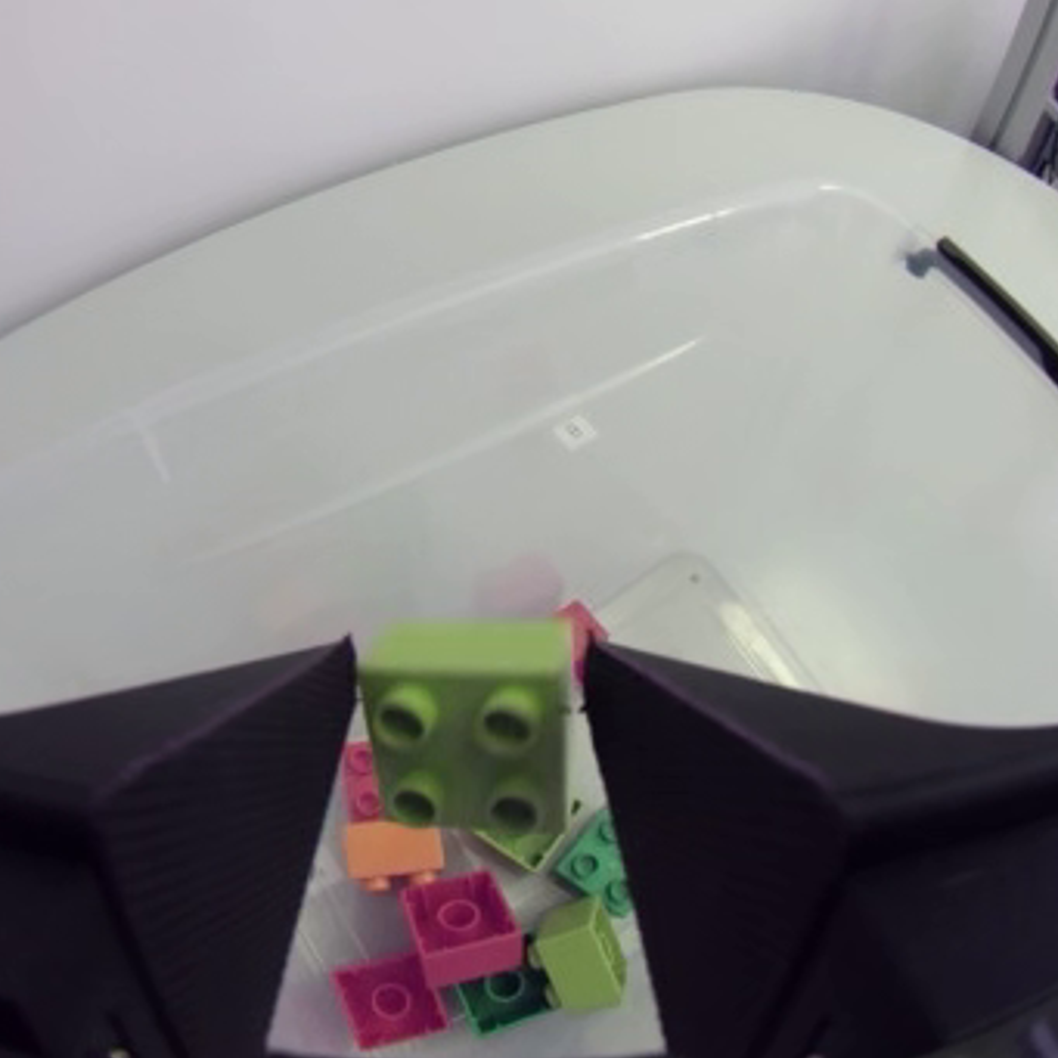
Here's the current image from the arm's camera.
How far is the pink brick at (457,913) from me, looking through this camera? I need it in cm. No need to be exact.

I'd say 19 centimetres.

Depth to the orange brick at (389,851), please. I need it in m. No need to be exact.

The camera is 0.21 metres from the orange brick at (389,851).

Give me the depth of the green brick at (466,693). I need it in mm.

Close to 97 millimetres.

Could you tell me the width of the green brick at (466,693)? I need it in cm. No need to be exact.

3 centimetres, roughly.

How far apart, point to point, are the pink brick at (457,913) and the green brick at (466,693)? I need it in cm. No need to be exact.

14 centimetres

